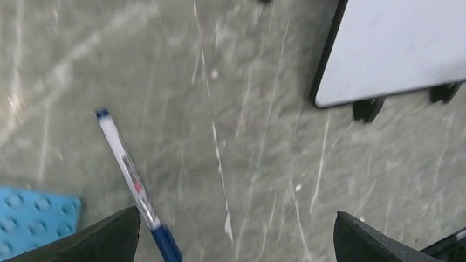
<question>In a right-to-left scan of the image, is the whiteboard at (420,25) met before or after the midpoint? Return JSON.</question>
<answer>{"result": "before"}</answer>
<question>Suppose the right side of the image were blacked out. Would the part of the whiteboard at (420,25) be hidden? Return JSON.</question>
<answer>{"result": "yes"}</answer>
